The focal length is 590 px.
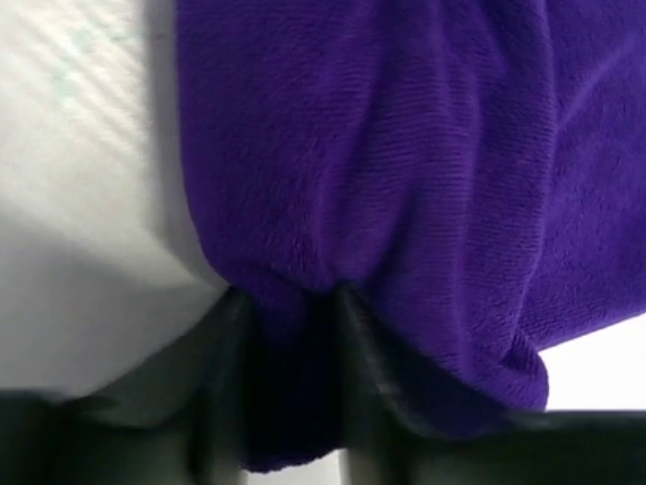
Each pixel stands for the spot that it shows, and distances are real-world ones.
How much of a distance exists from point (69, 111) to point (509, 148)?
10.4cm

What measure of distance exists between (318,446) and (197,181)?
67 mm

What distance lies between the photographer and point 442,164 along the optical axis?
14.0 centimetres

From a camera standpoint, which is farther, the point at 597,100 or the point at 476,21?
the point at 597,100

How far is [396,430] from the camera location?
60 millimetres

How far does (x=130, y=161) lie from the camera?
0.432ft

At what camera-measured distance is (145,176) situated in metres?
0.13

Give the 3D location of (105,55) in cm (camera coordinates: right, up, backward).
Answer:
(-4.7, 4.1, -12.4)

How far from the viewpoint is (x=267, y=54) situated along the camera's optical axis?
0.12 meters

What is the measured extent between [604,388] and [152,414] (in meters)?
0.23

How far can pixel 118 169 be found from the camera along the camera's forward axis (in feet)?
0.43

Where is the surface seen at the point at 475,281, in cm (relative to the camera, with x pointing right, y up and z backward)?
(3.8, -1.0, -15.0)

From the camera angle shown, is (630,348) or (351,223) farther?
(630,348)

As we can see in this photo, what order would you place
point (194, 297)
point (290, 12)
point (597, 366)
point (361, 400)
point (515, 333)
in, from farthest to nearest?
point (597, 366)
point (515, 333)
point (194, 297)
point (290, 12)
point (361, 400)

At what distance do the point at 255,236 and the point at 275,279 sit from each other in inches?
0.42

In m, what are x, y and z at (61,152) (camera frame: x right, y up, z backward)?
(-0.056, 0.019, -0.124)

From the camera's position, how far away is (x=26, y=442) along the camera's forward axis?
3.4 centimetres

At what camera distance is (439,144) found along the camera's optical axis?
0.14 metres

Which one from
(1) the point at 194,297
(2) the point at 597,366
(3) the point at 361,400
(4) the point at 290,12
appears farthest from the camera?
(2) the point at 597,366

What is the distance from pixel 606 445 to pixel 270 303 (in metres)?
0.10

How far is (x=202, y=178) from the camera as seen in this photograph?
0.424 feet

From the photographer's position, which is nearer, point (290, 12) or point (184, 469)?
point (184, 469)

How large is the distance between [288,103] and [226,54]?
17 mm
